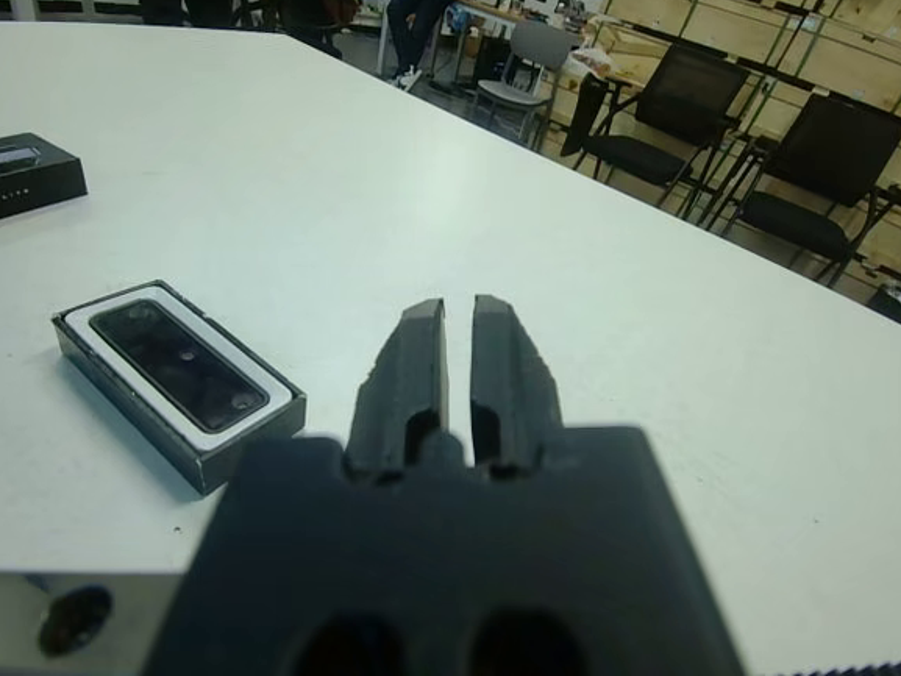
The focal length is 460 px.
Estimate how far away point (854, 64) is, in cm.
210.7
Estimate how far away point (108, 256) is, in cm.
26.6
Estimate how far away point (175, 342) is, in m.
0.20
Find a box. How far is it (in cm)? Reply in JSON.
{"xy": [192, 387], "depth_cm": 18.5}
